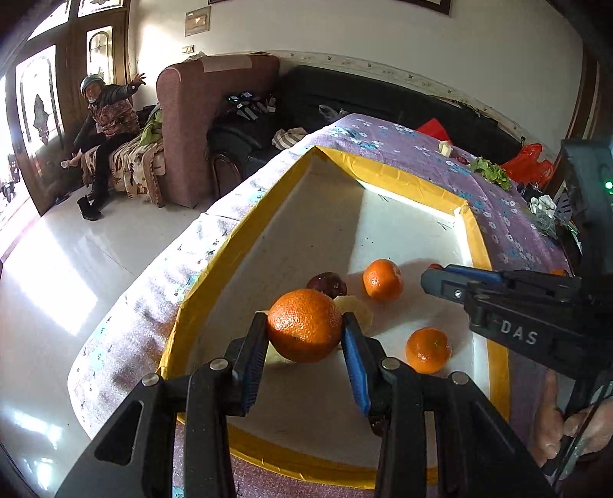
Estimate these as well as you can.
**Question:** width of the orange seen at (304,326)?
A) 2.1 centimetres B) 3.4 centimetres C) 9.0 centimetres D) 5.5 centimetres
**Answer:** B) 3.4 centimetres

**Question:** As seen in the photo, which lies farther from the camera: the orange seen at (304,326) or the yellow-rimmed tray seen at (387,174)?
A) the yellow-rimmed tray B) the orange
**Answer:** A) the yellow-rimmed tray

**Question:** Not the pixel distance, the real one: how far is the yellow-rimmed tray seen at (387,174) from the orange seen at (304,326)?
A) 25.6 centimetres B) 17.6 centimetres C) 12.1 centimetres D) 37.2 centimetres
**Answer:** A) 25.6 centimetres

